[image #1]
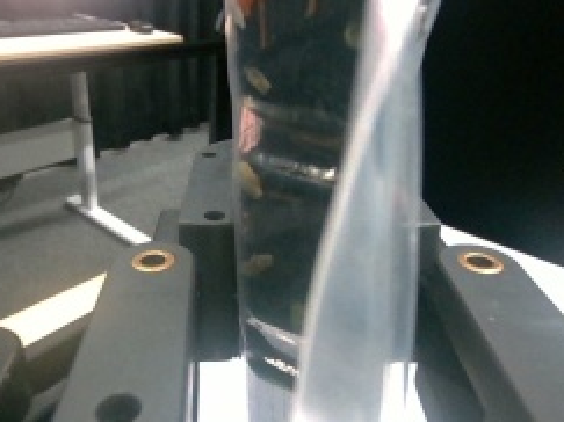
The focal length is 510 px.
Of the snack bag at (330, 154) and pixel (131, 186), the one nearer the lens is the snack bag at (330, 154).
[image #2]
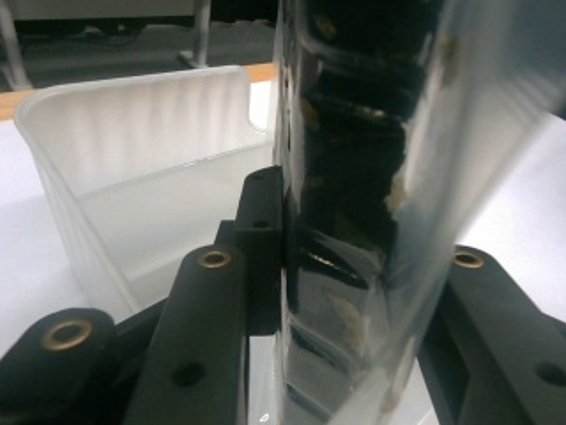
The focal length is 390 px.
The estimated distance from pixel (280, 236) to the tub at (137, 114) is 5.7 in.
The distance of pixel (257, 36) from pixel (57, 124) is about 93.7 in.
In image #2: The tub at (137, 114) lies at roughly 7.7 in from the camera.
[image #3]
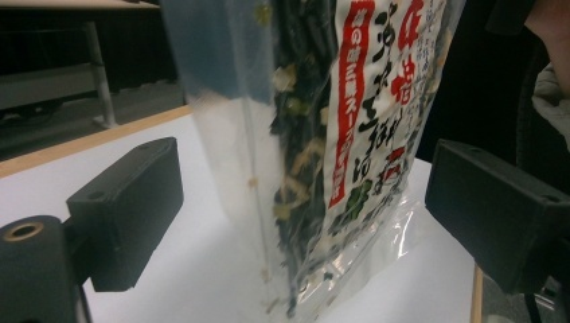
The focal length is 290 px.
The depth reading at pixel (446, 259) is 12.7 in.
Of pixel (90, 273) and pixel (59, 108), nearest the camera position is pixel (90, 273).
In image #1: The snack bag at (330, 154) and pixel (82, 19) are 67.7 in apart.
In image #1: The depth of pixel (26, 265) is 64.3 in.
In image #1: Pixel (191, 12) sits 92.7 in from the camera.
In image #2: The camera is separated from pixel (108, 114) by 7.3 in.
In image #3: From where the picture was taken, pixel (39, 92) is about 57.2 in away.
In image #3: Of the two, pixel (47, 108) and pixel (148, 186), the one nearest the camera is pixel (148, 186).
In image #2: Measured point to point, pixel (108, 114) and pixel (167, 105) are 1.2 in apart.
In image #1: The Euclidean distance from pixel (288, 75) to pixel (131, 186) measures 86.6 in.
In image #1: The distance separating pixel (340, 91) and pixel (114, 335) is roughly 1.6 in.
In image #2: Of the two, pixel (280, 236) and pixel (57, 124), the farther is pixel (57, 124).
